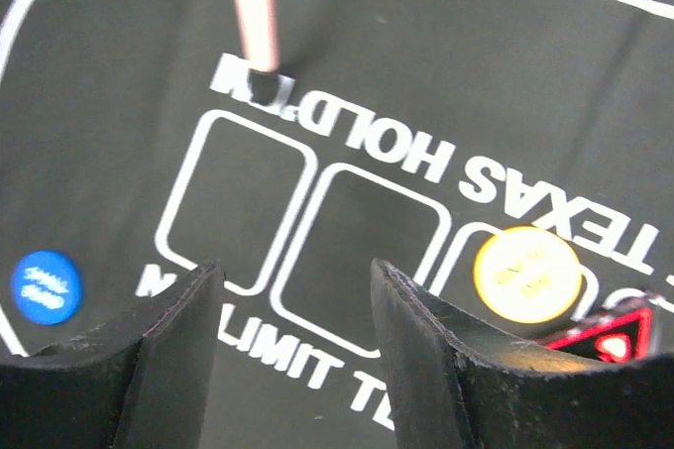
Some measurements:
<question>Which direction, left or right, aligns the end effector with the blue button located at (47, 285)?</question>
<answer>left</answer>
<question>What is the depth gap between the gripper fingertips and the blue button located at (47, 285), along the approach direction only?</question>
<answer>about 77 mm</answer>
